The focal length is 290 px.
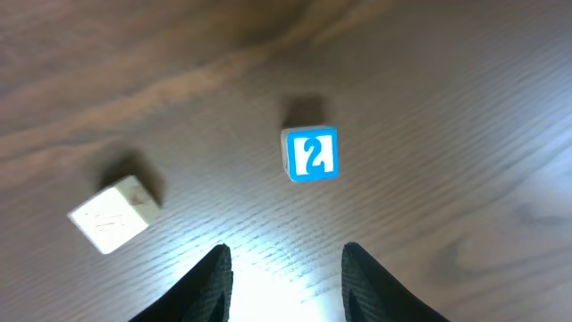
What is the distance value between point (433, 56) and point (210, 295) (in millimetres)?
206

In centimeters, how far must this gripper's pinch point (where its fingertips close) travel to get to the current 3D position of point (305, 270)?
13.0

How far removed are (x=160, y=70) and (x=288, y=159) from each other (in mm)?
98

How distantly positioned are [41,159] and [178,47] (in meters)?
0.11

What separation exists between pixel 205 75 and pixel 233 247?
11.8 centimetres

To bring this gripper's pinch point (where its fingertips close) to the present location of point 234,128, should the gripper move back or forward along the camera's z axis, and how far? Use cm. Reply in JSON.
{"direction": "forward", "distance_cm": 9.7}

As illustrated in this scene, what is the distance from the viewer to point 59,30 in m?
0.17

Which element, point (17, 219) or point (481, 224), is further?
point (481, 224)

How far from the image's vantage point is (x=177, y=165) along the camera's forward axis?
0.19m

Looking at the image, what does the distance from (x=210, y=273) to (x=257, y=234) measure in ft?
0.43

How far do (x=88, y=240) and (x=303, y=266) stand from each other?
149mm

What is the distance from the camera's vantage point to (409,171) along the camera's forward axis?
0.694 ft

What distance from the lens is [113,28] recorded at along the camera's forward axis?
0.17 m

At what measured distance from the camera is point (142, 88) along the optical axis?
18.2 cm

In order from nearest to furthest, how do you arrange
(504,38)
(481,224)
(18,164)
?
(18,164)
(504,38)
(481,224)

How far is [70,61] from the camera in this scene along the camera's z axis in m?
0.17

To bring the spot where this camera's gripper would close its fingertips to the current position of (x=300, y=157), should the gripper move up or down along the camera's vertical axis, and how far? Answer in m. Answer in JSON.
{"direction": "up", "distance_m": 0.036}

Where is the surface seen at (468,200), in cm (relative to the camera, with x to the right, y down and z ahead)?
(14.2, 3.1, 22.1)

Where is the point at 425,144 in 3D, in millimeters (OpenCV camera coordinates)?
(104, -11, 210)

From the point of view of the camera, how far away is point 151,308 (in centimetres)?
6.1

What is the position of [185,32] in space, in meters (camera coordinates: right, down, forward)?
(-0.061, -0.079, 0.180)

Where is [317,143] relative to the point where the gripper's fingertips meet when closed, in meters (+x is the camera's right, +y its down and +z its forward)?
(0.020, -0.044, 0.075)

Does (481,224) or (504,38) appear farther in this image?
(481,224)

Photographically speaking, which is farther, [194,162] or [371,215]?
[371,215]

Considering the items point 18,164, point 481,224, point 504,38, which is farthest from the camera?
point 481,224

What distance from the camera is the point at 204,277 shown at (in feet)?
0.24

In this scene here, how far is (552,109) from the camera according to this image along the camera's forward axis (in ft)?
0.71
